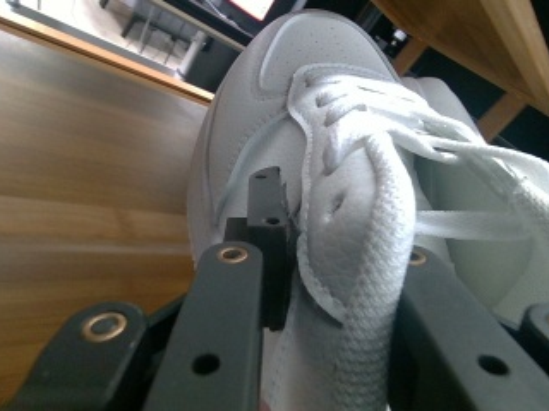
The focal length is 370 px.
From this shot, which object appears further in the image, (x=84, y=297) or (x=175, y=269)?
(x=175, y=269)

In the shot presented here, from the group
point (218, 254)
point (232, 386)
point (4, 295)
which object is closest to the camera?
point (232, 386)

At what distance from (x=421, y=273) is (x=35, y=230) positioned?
0.394m

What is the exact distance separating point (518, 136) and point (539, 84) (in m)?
1.018

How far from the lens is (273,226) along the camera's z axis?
3.27 inches

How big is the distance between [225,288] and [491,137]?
0.385 meters

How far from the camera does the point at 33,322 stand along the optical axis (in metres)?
0.299

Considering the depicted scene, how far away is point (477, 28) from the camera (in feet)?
0.871

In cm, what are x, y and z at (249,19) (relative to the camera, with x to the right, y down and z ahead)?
(-10.5, -78.7, 157.0)

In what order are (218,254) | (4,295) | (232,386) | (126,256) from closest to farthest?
(232,386)
(218,254)
(4,295)
(126,256)

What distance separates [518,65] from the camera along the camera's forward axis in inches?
11.30

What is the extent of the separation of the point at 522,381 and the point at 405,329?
1.8 cm

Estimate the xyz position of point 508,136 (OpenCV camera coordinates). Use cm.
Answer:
(74.6, -22.1, 117.5)

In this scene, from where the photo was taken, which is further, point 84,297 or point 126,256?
point 126,256

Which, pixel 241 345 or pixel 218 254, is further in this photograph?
pixel 218 254

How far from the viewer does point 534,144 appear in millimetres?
1128

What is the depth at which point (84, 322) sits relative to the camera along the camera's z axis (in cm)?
6.1

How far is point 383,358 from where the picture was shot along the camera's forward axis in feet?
0.222

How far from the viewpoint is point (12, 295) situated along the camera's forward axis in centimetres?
30.5

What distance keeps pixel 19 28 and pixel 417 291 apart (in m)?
0.319

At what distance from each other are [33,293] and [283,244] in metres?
0.321

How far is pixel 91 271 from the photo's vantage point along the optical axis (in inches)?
14.49

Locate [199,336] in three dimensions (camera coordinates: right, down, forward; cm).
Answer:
(-1.1, 2.0, 5.6)
